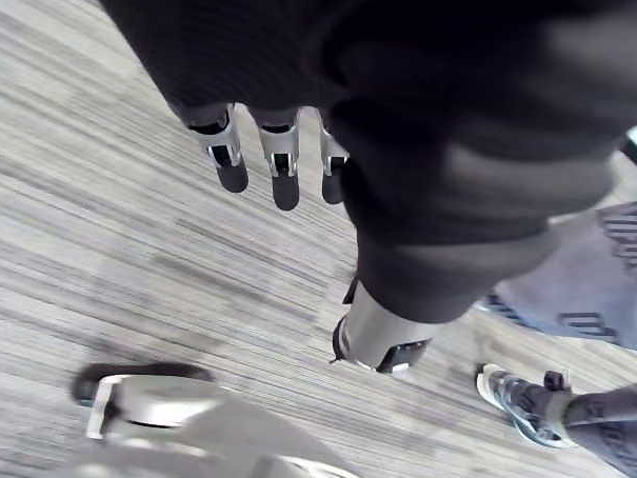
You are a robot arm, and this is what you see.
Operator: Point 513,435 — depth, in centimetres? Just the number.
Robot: 79
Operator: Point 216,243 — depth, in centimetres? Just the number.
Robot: 57
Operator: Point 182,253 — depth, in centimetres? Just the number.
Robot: 55
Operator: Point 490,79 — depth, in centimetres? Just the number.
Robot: 5
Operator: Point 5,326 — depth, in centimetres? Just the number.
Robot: 46
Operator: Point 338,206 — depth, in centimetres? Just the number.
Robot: 67
